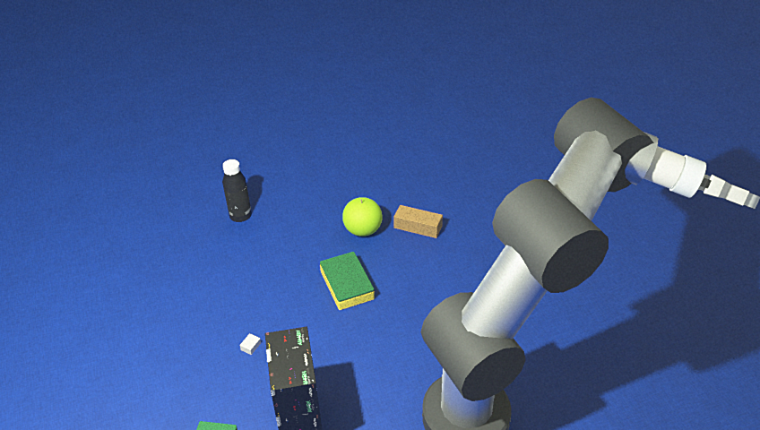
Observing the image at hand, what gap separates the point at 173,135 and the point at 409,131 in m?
0.534

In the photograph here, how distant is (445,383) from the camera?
1.131m

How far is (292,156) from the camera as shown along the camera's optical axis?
1.718 meters

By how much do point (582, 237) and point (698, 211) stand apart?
71.2 cm

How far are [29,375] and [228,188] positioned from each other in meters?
0.476

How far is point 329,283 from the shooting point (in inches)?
55.33

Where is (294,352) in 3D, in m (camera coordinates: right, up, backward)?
(-0.122, -0.196, -1.123)

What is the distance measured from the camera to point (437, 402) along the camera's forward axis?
47.31 inches

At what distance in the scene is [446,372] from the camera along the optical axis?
1.084m

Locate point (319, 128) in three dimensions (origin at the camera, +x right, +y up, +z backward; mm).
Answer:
(-138, 197, -1792)

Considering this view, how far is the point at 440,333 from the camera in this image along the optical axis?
107.8 cm

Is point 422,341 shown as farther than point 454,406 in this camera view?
Yes

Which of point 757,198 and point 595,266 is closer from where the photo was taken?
point 595,266

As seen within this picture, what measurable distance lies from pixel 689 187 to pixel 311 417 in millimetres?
653

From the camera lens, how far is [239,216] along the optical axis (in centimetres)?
155.5

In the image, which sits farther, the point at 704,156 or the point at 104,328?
the point at 704,156

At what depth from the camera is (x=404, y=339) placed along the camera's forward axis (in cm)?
133.8
